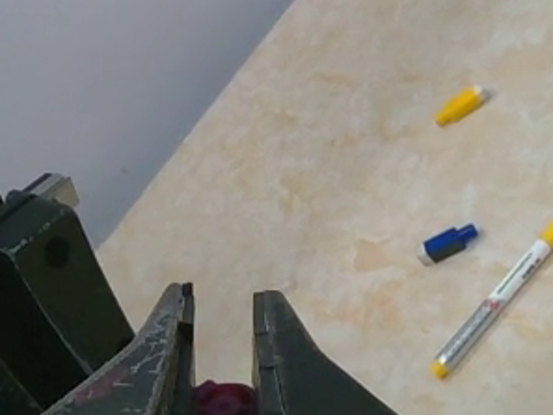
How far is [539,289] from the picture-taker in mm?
420

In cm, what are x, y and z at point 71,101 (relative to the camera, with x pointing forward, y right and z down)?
(75.6, -21.4, -11.1)

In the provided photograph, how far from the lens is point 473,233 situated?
46.4 centimetres

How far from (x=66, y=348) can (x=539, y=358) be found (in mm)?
298

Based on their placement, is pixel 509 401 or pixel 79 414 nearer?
pixel 79 414

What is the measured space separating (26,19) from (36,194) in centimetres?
58.8

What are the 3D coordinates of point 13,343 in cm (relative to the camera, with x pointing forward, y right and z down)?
(17.5, -6.4, 3.3)

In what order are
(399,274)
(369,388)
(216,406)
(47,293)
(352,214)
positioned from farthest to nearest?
(352,214), (399,274), (369,388), (47,293), (216,406)

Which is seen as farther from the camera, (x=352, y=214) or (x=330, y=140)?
(x=330, y=140)

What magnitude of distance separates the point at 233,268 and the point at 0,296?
430mm

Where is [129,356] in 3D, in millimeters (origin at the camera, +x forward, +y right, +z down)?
(108, -22, 22)

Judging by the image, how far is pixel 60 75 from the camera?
0.743 m

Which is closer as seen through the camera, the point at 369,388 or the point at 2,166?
the point at 369,388

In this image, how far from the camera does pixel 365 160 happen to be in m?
0.575

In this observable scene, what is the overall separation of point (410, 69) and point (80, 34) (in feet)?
1.135

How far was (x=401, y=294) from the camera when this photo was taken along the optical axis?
47.9 cm

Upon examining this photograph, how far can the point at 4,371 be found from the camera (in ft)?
0.522

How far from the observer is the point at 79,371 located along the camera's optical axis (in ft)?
0.575

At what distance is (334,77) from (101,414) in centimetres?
60.4

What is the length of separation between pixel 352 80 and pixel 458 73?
0.109m

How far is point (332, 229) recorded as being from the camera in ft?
1.816

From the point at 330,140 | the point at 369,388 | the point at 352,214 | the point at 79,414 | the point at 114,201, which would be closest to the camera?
the point at 79,414

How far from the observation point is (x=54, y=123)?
75.1cm
